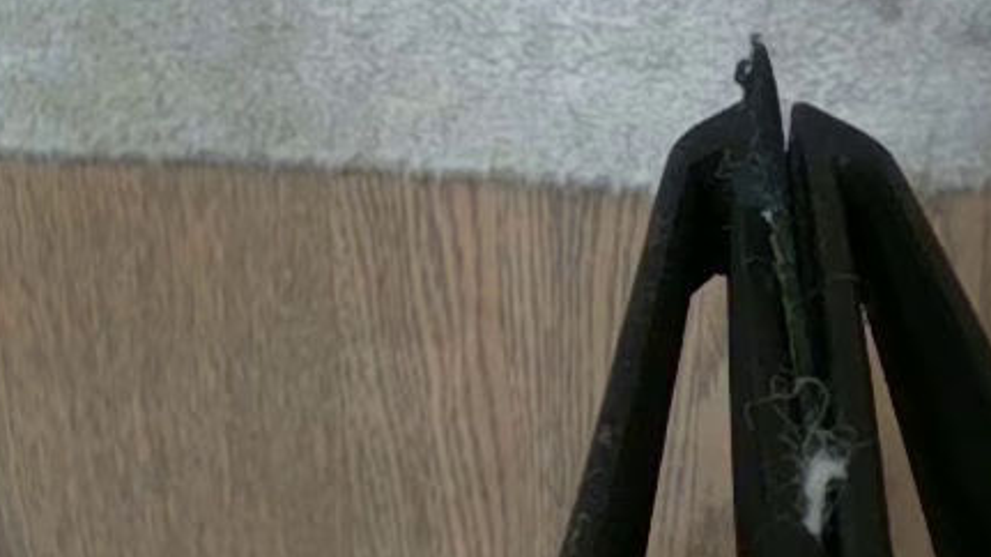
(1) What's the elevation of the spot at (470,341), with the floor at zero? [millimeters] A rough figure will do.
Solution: 0
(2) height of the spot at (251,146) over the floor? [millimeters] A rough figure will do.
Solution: 17
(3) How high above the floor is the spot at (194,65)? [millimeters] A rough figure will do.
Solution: 16
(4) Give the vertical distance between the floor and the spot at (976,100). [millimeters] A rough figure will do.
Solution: 18
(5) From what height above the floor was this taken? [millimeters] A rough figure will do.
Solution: 466
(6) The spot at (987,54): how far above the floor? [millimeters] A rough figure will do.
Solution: 18
